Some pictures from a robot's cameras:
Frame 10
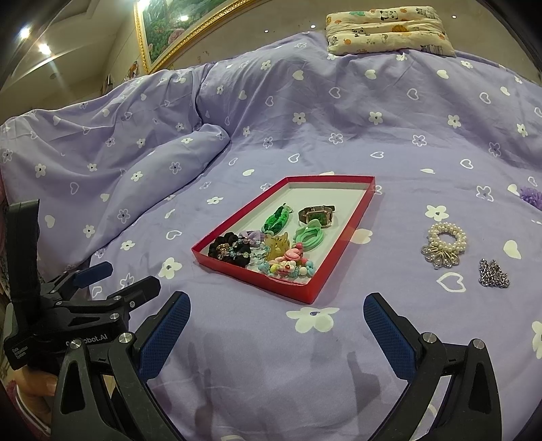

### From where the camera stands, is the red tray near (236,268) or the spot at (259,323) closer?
the spot at (259,323)

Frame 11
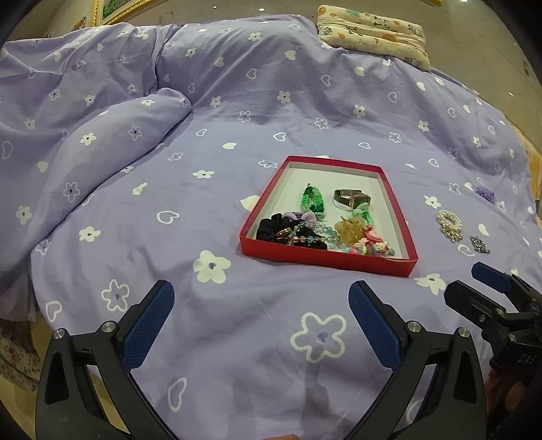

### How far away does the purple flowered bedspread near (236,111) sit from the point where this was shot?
602 millimetres

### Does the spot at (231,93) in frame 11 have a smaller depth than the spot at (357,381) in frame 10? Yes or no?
no

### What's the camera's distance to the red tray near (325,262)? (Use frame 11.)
216 millimetres

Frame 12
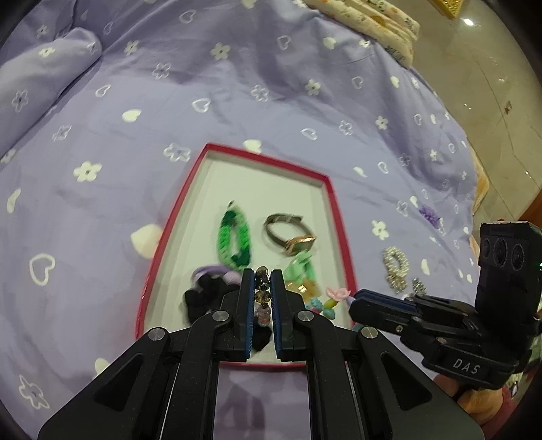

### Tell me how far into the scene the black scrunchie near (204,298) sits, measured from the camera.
169 millimetres

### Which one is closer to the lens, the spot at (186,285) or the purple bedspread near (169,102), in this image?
the spot at (186,285)

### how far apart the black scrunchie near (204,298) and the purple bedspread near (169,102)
375 millimetres

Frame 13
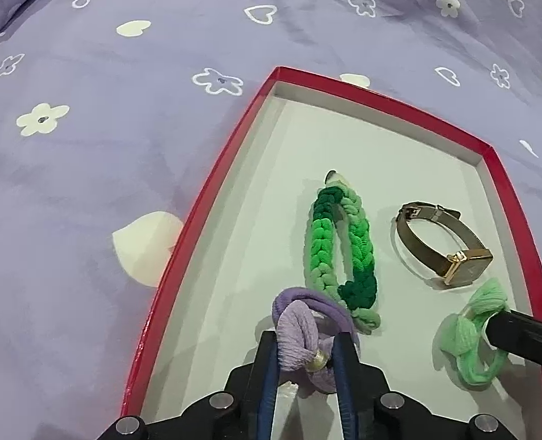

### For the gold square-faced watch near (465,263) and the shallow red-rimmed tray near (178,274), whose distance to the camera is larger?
the gold square-faced watch

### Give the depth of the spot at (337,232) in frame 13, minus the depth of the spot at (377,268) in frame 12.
-114 millimetres

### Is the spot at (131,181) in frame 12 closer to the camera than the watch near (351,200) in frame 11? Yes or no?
yes

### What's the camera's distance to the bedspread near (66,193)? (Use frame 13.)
151 millimetres

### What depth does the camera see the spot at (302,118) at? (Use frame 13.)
237 millimetres

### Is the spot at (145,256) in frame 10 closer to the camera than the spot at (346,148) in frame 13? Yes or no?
no

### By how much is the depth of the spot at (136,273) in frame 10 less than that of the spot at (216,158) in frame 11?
138 millimetres

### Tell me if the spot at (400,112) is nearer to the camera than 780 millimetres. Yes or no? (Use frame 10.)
yes

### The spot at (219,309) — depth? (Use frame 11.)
177 millimetres

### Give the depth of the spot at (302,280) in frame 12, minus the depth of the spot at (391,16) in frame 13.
-122 millimetres

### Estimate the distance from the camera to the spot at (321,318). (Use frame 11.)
147 millimetres

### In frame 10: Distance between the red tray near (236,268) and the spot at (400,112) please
593 millimetres

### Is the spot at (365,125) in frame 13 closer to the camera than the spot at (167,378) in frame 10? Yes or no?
no

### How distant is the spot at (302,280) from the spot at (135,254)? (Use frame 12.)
178 millimetres

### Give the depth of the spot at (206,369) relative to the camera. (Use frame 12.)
51 millimetres

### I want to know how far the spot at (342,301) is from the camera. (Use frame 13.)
136 millimetres

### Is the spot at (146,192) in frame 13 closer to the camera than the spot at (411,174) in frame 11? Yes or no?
yes

